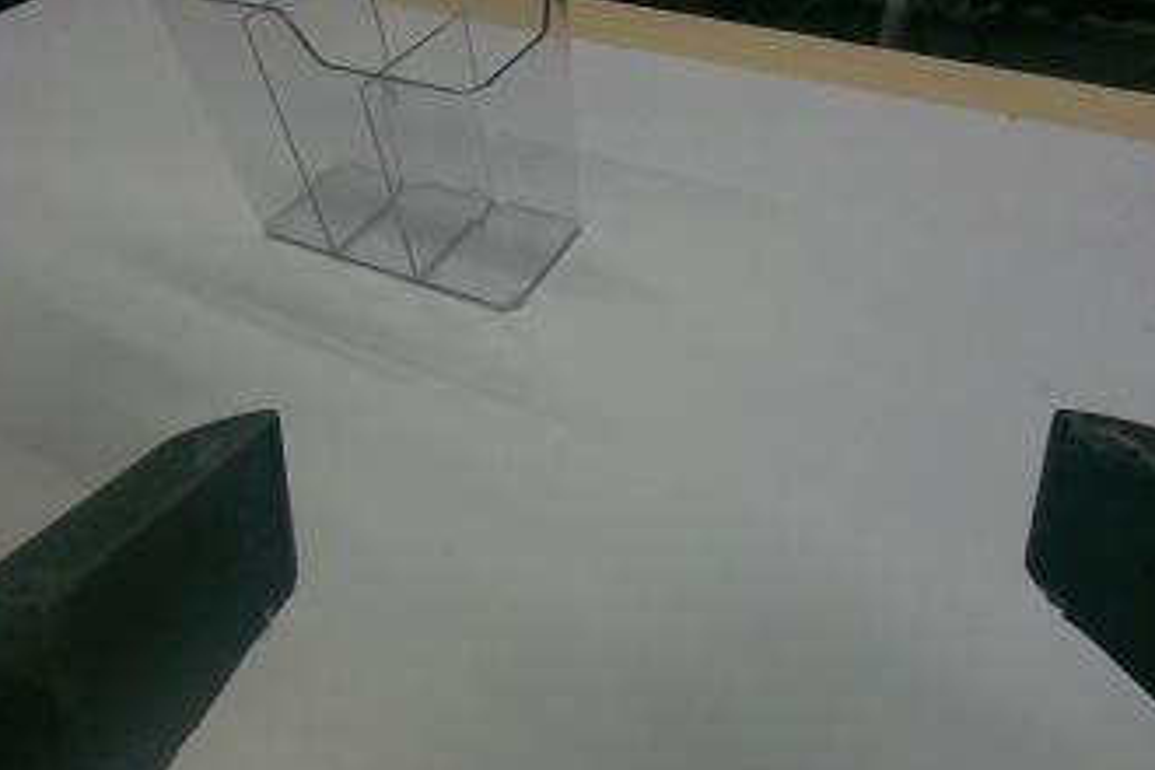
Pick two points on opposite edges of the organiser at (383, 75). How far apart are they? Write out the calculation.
Physical size ≈ 13.2 cm
Edge pixels: (222, 138), (572, 138)
Size in the image = 572 − 222 = 350 px
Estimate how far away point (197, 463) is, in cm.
7.1
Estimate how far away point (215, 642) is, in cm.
7.2
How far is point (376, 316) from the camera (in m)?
0.282
